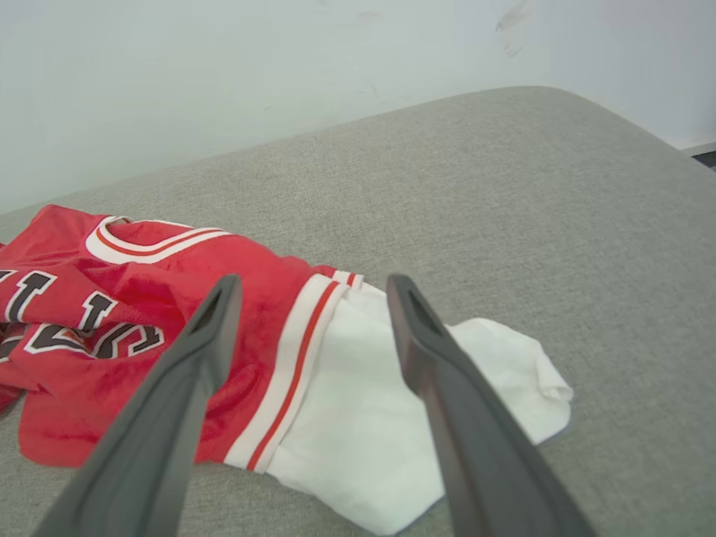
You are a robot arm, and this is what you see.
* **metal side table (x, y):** metal side table not visible
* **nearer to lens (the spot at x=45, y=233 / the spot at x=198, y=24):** the spot at x=45, y=233
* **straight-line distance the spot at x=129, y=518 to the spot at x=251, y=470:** 11.6 cm
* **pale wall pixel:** x=206, y=88
